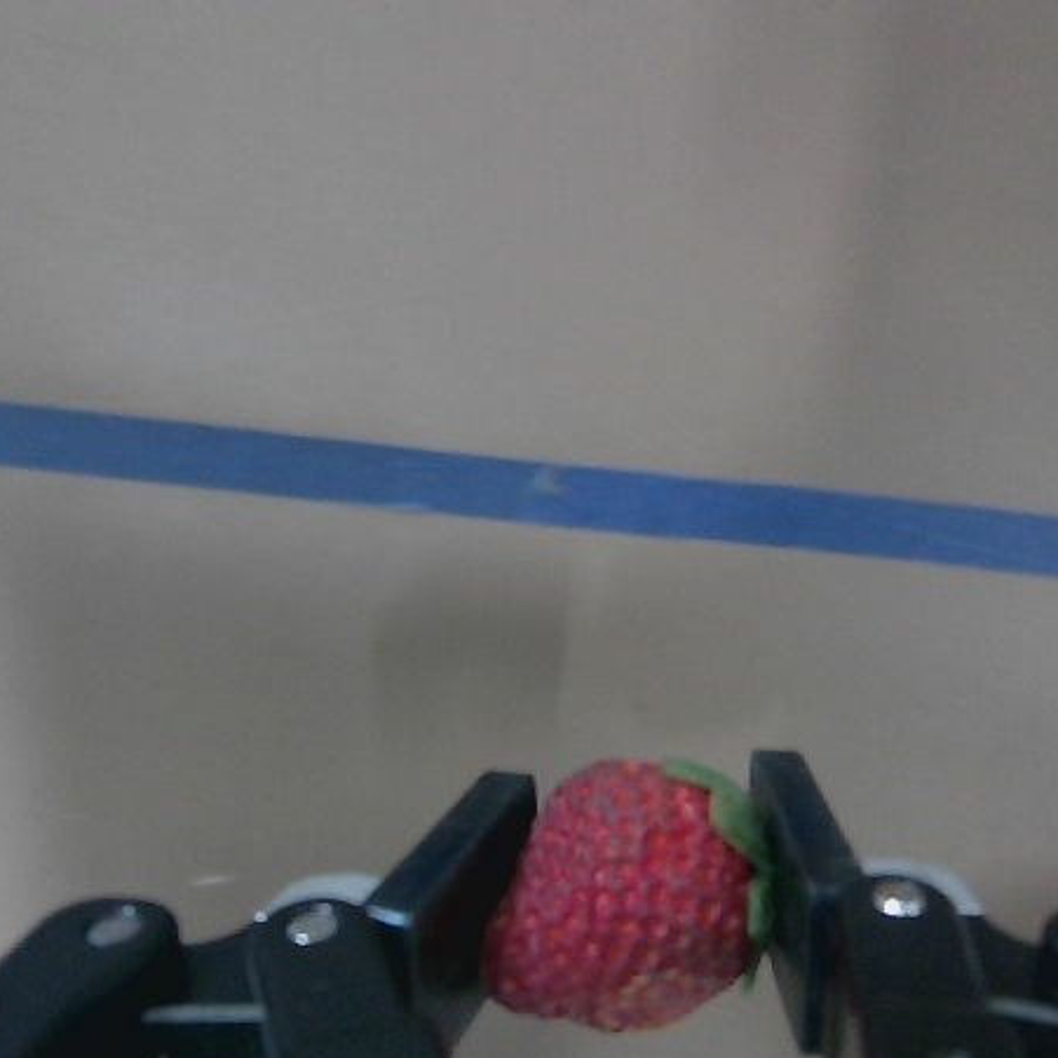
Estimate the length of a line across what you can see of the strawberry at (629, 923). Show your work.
Physical span ≈ 3.6 cm
Opposite edges: (607, 1028), (663, 766)
Span in pixels = √((663 − 607)² + (1028 − 766)²) = 268 px
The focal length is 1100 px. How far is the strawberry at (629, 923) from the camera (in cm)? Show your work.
Depth = focal length × physical span / span in pixels = 1100 × 3.6 / 268 = 14.8 cm
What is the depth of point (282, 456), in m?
0.164
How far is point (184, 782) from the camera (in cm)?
17.9
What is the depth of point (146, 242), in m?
0.155
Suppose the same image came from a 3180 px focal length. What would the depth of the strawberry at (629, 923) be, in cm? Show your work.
Depth = focal length × physical span / span in pixels = 3180 × 3.6 / 268 = 42.7 cm
